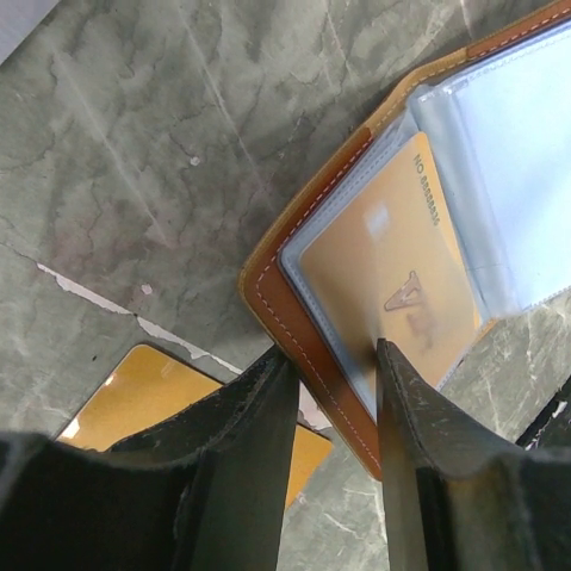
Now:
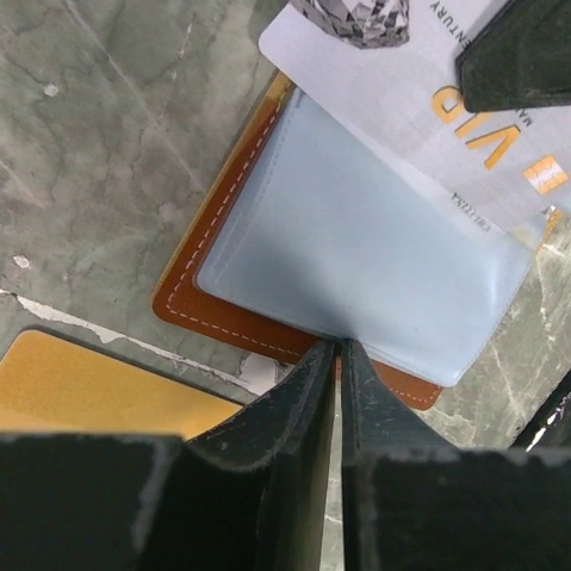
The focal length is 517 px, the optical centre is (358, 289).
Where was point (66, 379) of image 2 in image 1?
[159, 387]
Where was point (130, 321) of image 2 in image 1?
[215, 341]
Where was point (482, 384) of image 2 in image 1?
[476, 413]
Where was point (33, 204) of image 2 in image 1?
[164, 245]
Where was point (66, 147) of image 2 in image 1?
[196, 203]
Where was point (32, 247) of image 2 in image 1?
[156, 278]
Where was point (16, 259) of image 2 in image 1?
[143, 287]
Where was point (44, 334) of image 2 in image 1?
[151, 348]
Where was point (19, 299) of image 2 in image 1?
[138, 319]
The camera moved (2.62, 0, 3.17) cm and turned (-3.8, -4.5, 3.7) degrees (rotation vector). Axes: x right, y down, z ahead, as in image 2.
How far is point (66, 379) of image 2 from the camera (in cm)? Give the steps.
Same point in image 1: (159, 387)
Lens distortion: small
Without the rotation = (159, 387) rotated by (3.8, 4.5, -3.7) degrees = (212, 361)
Shift in x = 212 − 66 = 146 px
Pixels from centre = 212 − 358 = -146 px
Depth = (focal length × move right − pixels from centre × move ahead) / shift = (517 × 2.62 − (-146) × 3.17) / 146 = (1354.54 − (-462.82)) / 146 = 1817.36 / 146 = 12.4 cm
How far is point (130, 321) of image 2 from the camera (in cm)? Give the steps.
Same point in image 1: (215, 341)
Lens distortion: small
Without the rotation = (215, 341) rotated by (3.8, 4.5, -3.7) degrees = (261, 314)
Shift in x = 261 − 130 = 131 px
Pixels from centre = 261 − 358 = -97 px
Depth = (focal length × move right − pixels from centre × move ahead) / shift = (517 × 2.62 − (-97) × 3.17) / 131 = (1354.54 − (-307.49)) / 131 = 1662.03 / 131 = 12.7 cm
